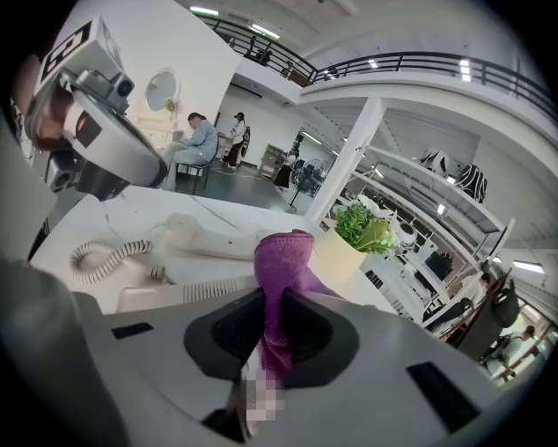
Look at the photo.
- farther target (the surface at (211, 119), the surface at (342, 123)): The surface at (342, 123).
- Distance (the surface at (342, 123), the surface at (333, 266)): 4.38 m.
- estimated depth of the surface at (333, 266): 0.29 m.
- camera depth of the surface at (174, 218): 0.16 m.
